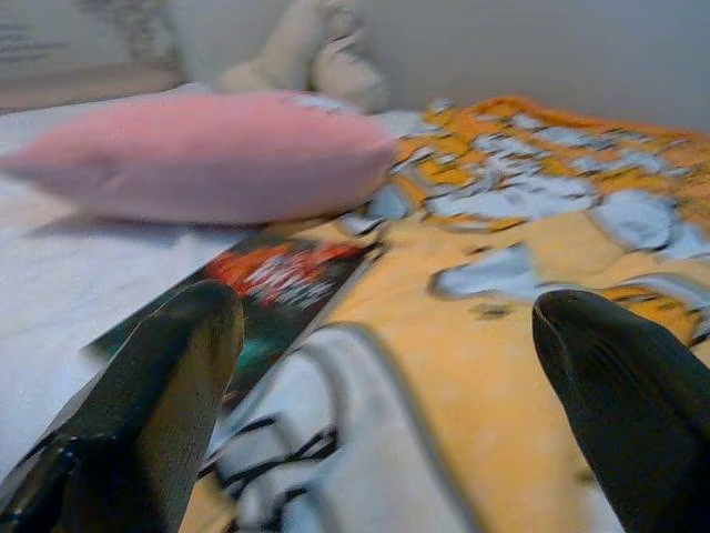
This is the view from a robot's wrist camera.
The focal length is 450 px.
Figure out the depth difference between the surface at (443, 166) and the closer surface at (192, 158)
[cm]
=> 32.5 centimetres.
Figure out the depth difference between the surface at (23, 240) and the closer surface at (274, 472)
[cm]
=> 22.0 centimetres.
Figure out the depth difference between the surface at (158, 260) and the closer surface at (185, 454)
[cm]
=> 36.1 centimetres.
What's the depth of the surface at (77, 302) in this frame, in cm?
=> 37.3 centimetres.
